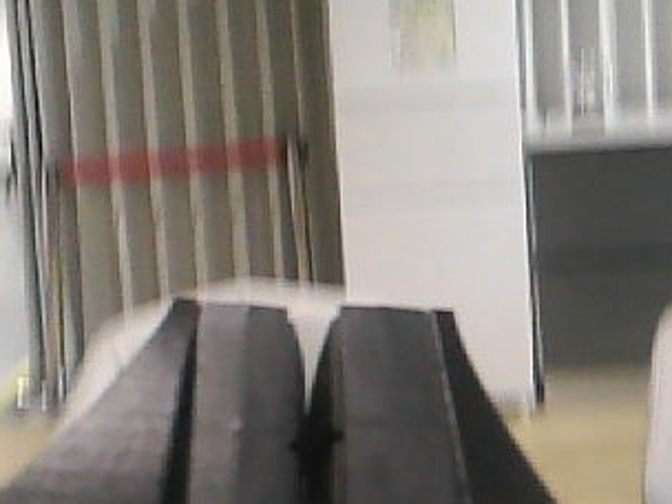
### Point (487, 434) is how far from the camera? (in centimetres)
9.4 centimeters

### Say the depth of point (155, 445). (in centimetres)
8.8 centimeters

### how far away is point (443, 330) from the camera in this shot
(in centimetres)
11.1 centimeters

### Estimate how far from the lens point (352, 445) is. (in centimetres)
9.1 centimeters

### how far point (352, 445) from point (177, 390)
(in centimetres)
1.7 centimeters

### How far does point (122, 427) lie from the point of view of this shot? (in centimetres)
9.0 centimeters

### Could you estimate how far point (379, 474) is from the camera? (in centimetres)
8.8 centimeters

